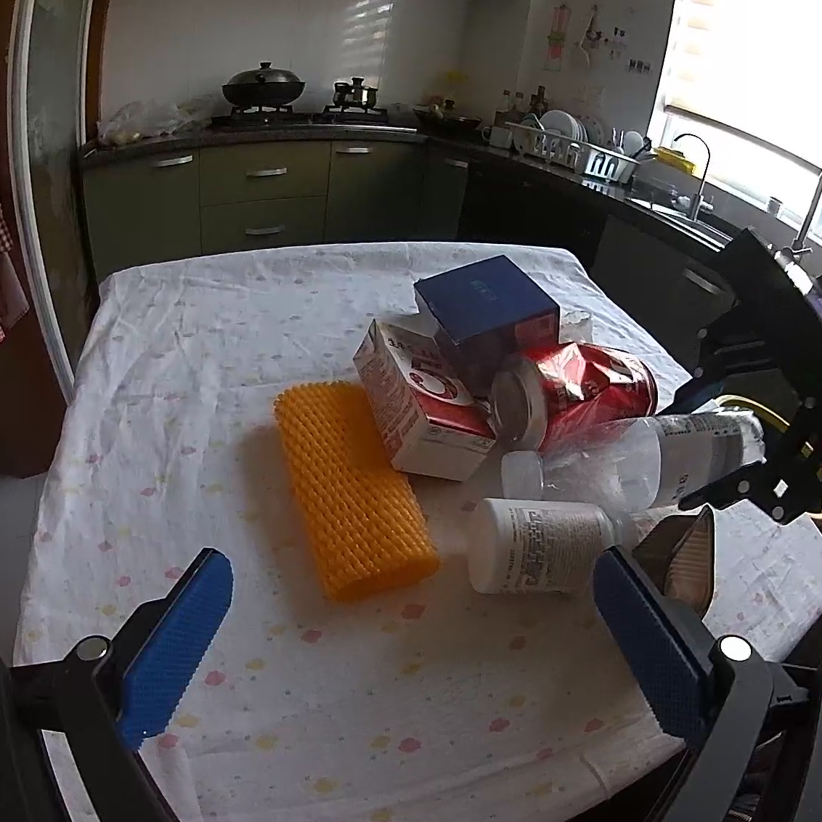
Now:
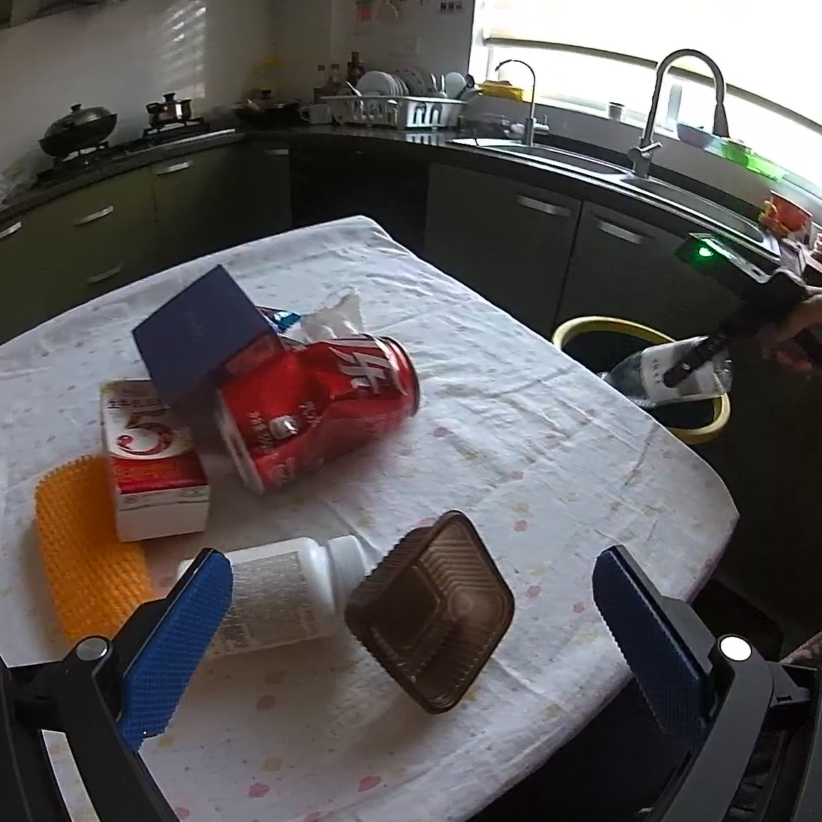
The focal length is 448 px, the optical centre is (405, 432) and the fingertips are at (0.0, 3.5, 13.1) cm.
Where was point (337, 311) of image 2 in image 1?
[576, 329]
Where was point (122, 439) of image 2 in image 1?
[413, 376]
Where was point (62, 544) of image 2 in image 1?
[323, 456]
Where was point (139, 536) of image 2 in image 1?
[412, 469]
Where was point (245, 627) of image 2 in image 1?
[546, 566]
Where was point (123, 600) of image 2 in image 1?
[406, 522]
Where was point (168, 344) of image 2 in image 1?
[459, 304]
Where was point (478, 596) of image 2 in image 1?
[686, 585]
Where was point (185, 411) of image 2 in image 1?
[464, 369]
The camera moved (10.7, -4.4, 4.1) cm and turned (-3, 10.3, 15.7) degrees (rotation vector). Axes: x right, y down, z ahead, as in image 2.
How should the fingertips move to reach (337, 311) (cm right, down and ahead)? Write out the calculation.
In image 1: (576, 329)
Lens distortion: too large to triangulate
Depth by eye ≈ 34.3 cm
Right of the camera ≈ -5.4 cm
Down from the camera ≈ -9.6 cm
From the fingertips = (right, down, depth) - fingertips = (-5.4, -9.6, 34.3) - (0.0, 3.5, 13.1) = (-5.4, -13.1, 21.2) cm
Between the fingers? no
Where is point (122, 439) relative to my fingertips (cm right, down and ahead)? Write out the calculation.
In image 1: (413, 376)
Lens distortion: too large to triangulate
Depth by eye ≈ 21.5 cm
Right of the camera ≈ -15.9 cm
Down from the camera ≈ 0.4 cm
From the fingertips = (right, down, depth) - fingertips = (-15.9, 0.4, 21.5) - (0.0, 3.5, 13.1) = (-15.9, -3.1, 8.4) cm
Between the fingers? no
